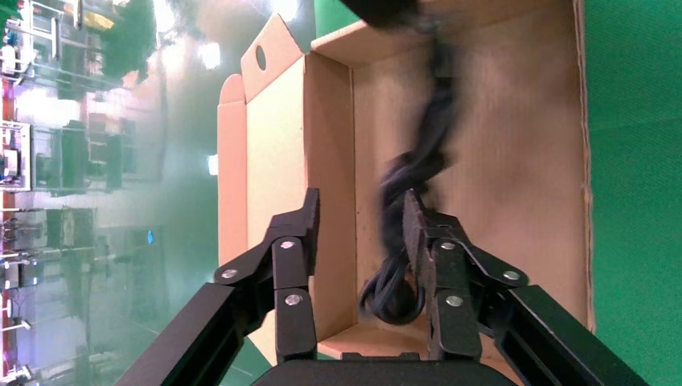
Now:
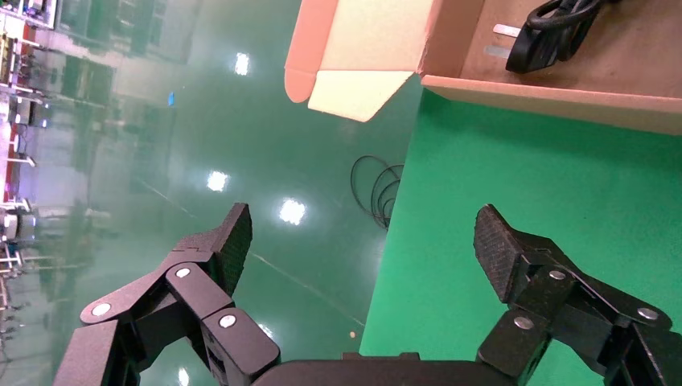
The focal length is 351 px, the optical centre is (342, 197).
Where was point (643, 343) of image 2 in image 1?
on the gripper
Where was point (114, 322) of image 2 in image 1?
on the gripper
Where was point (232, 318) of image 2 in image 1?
on the gripper
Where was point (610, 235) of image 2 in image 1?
out of view
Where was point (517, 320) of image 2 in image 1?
on the gripper
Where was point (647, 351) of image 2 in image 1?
on the gripper
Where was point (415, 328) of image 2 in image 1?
out of view
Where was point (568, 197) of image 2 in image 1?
out of view
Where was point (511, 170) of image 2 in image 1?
out of view
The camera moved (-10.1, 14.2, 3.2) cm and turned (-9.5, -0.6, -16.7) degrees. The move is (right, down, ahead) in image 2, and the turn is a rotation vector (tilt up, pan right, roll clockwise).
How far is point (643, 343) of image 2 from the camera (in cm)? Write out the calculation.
Match in image 1: it moves with the camera, so can't triangulate
Depth by eye: about 8.3 cm
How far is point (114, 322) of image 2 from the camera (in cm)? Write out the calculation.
Match in image 1: it moves with the camera, so can't triangulate
Depth by eye: about 8.7 cm
